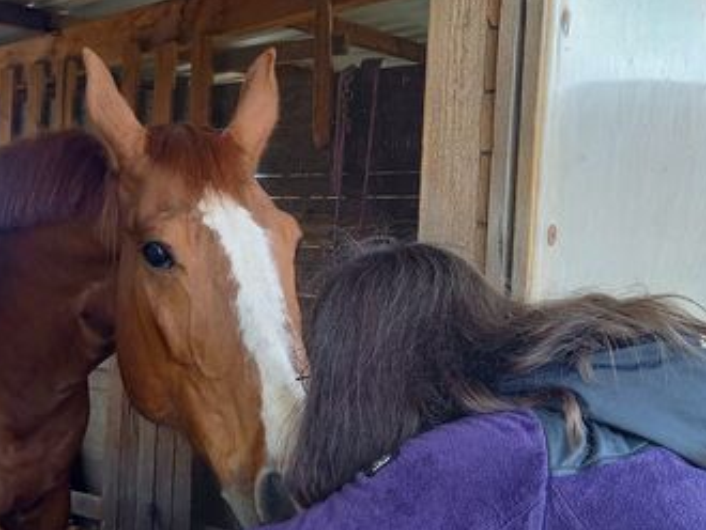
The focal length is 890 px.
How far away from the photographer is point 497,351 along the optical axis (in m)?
1.04

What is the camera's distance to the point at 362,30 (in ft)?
14.5

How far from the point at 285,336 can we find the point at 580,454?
1.93 ft

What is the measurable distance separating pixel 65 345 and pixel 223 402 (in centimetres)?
65

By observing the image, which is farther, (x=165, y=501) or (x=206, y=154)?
(x=165, y=501)

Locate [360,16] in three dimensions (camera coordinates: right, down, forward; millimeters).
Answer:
(28, -1286, 4724)

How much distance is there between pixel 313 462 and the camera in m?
1.04

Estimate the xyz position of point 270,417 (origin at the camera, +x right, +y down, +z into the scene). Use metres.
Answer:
(-0.12, 0.23, 1.34)

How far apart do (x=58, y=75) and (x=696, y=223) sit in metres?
3.33

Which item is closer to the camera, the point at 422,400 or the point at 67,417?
the point at 422,400

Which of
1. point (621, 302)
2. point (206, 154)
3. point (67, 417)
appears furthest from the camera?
point (67, 417)

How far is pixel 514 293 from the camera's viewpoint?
1.57 m

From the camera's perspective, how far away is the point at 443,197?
1.62 meters

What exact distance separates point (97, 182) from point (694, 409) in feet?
4.10

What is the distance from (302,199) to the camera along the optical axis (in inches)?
173

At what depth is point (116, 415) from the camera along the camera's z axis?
13.3 feet

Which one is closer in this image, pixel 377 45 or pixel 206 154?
pixel 206 154

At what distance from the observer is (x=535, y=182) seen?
157cm

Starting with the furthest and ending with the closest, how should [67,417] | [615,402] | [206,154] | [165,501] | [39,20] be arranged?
[39,20] > [165,501] > [67,417] > [206,154] > [615,402]

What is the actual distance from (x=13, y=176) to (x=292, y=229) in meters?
0.68

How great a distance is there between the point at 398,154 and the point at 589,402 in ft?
10.6

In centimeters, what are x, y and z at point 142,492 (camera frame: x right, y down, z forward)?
(-95, 103, 392)

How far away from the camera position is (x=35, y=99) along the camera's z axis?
4694 millimetres
